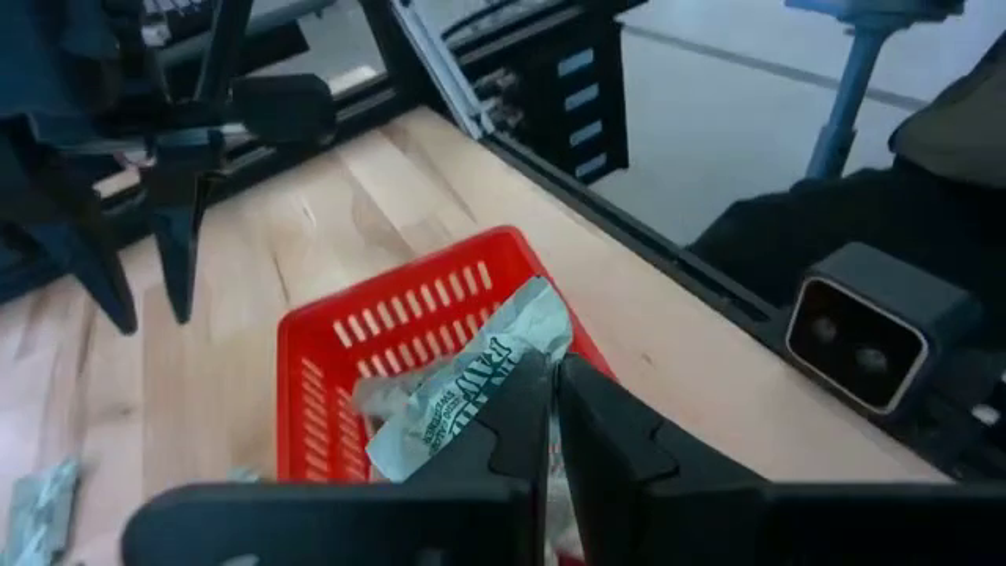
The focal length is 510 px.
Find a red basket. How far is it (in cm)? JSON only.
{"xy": [406, 316], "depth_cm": 23.5}
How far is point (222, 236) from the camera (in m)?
0.402
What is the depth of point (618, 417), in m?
0.075
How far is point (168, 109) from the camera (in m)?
0.209
